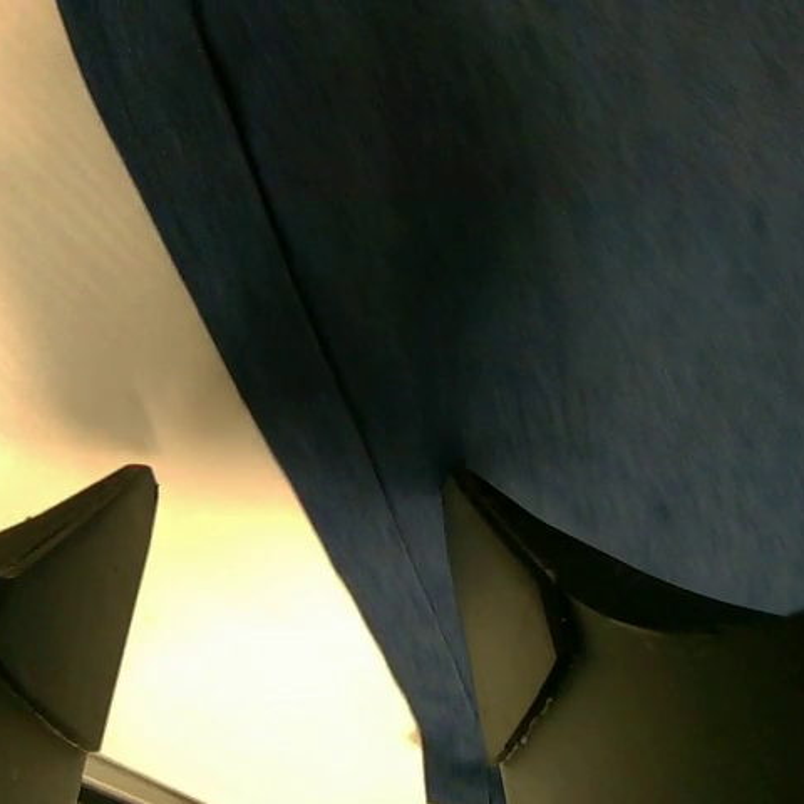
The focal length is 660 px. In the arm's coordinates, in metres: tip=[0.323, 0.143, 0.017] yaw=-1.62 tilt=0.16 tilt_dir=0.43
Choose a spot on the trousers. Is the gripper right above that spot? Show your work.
Trousers: at (535, 243)
Spot straight below the gripper: (298, 459)
Error right in the image: about 0.043 m
Error up in the image: about 0.058 m
Image right, in the arm's axes = (cos(yaw), sin(yaw)) = (cos(-1.62), sin(-1.62)) = (-0.049, -0.999)
Image up, in the arm's axes = (-sin(yaw), cos(yaw)) = (0.999, -0.049)
Move = error right * image right + error up * image up = 0.043 * (-0.049, -0.999) + 0.058 * (0.999, -0.049) = (0.056, -0.046) m
New position = tip + move = (0.323, 0.143) + (0.056, -0.046) = (0.379, 0.097) m
Distance to move = sqrt(0.056^2 + (-0.046)^2) = 0.072 m
Lined up (within 0.02 m)? 0.072 >= 0.02, so no
